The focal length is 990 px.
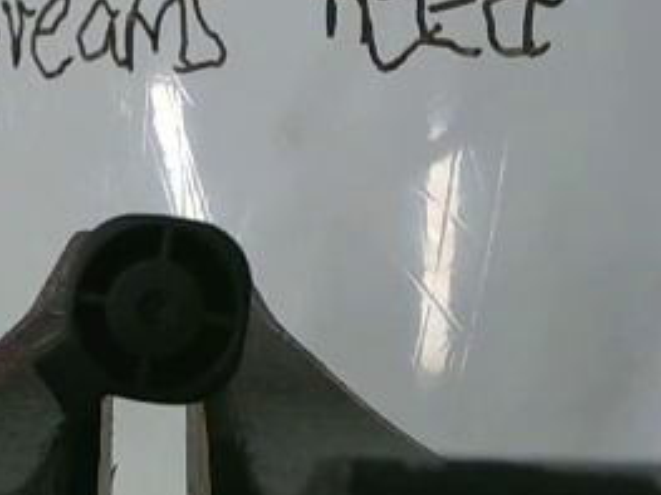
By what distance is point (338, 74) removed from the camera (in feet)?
0.932

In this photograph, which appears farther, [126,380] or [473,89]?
[473,89]

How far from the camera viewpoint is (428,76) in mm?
275

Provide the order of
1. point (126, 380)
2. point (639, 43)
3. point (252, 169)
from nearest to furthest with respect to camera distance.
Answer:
point (126, 380) → point (639, 43) → point (252, 169)

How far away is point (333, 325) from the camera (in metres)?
0.306

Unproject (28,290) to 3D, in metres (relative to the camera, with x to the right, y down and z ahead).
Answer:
(-0.109, 0.016, 0.349)

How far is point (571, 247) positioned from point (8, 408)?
21.0cm

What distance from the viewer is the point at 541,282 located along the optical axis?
0.279 metres

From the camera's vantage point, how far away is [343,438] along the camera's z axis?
82mm

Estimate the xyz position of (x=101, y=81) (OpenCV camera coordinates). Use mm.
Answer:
(-75, -54, 316)

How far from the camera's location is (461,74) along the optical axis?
0.271m

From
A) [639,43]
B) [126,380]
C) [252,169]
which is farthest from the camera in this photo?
[252,169]

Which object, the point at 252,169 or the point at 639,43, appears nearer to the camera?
the point at 639,43

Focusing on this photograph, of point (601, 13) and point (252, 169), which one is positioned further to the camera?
point (252, 169)

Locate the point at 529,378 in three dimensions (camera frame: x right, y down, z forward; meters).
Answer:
(0.053, 0.035, 0.287)

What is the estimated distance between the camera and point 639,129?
0.849ft

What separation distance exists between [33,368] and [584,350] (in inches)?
8.26

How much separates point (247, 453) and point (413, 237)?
0.214 metres

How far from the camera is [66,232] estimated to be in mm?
337

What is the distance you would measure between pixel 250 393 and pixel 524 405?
20.9cm

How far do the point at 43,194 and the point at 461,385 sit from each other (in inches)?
6.01

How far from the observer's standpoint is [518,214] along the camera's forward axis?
0.276 metres

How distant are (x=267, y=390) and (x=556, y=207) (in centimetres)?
19.2
